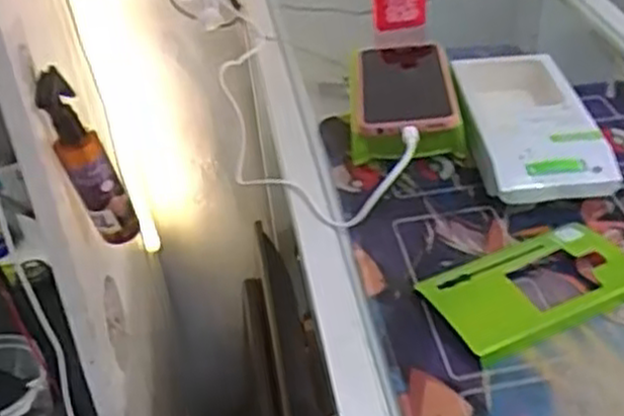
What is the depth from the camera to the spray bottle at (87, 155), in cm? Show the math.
Opposite edges: (39, 74), (128, 241)
Physical size across the view ~ 16.2 cm
Size in pixels = sqrt((128 - 39)**2 + (241 - 74)**2) = 189 px
Focal length ~ 780 px
Depth = focal length * physical size / size in pixels = 780 * 16.2 / 189 = 66.9 cm
